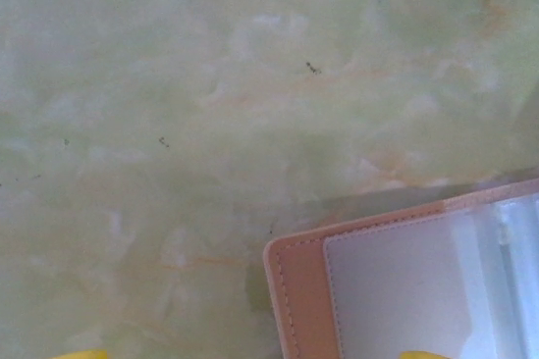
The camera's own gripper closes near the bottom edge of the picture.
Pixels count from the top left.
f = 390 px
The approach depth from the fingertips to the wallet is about 33mm.
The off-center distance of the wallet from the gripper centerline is 66mm to the right.
